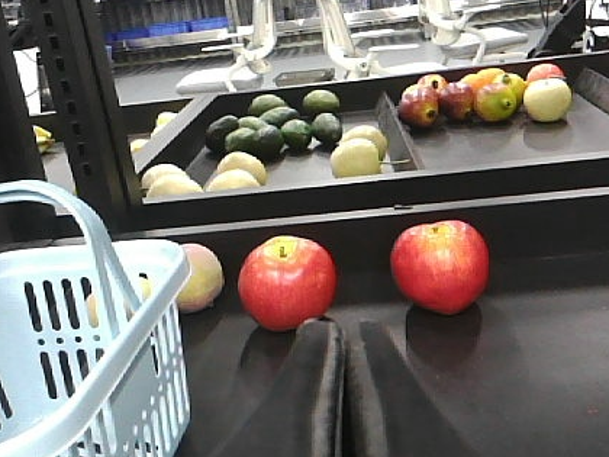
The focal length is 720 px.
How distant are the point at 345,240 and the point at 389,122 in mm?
588

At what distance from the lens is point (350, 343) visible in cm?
11.1

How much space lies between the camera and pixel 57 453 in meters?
0.37

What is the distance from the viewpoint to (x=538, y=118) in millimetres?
1290

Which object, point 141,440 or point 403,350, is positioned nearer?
point 141,440

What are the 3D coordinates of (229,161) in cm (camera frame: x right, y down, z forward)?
(-11.3, -10.0, 108.0)

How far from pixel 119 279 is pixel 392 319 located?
0.34 m

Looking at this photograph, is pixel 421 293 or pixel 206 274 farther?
pixel 206 274

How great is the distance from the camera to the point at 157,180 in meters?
1.00

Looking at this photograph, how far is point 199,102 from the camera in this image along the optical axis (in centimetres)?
155.6

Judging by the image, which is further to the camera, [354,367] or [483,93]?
[483,93]

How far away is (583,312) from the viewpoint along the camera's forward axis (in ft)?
2.23

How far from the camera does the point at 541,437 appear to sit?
0.53 m

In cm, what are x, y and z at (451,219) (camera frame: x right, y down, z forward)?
(16.4, -0.9, 79.4)

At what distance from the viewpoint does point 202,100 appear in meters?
1.57

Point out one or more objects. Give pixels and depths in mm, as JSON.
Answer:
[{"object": "basket", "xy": [12, 377], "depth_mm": 624}]

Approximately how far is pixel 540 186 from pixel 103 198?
1.751ft

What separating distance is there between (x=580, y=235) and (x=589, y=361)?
0.22m
